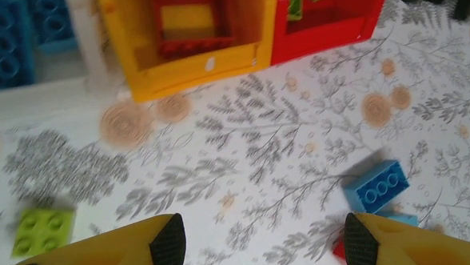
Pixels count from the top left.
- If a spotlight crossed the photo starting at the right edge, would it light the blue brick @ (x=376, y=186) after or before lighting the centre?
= before
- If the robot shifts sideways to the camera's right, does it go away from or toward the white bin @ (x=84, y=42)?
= away from
